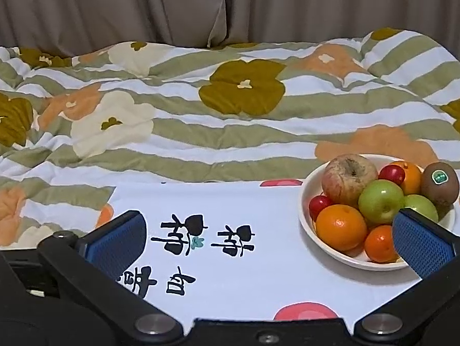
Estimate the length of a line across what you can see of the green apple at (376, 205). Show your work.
Physical size ≈ 5.1 cm
Edges: (367, 219), (394, 182)
Size in the image = √((394 − 367)² + (219 − 182)²) = 46 px
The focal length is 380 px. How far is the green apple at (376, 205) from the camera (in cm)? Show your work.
Depth = focal length × physical size / size in the image = 380 × 5.1 / 46 = 42.1 cm
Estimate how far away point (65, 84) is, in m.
1.24
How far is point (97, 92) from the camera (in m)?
1.13
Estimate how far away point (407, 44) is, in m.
1.21
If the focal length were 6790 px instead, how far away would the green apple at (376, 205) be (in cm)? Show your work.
Depth = focal length × physical size / size in the image = 6790 × 5.1 / 46 = 752.8 cm
